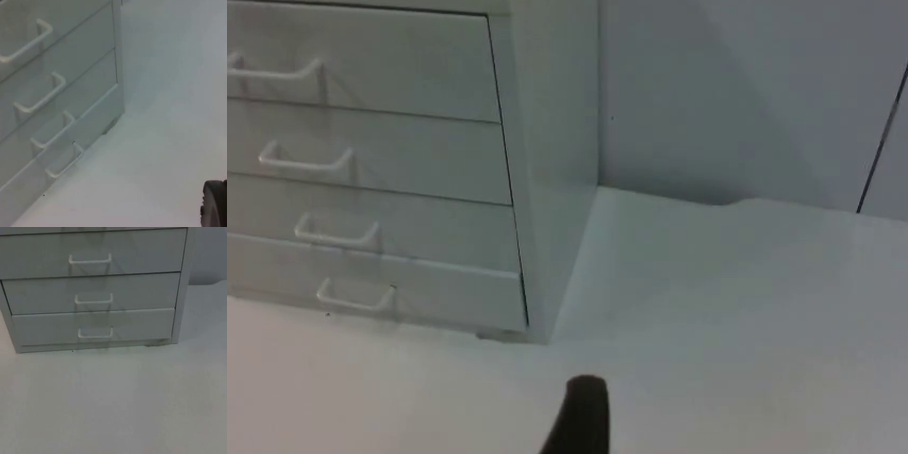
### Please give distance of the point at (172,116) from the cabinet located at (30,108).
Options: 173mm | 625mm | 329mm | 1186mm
329mm

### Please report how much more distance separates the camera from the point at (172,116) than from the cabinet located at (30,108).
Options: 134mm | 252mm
252mm

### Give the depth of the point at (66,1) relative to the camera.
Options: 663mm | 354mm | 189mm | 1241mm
354mm

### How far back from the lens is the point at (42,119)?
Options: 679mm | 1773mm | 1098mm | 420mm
420mm

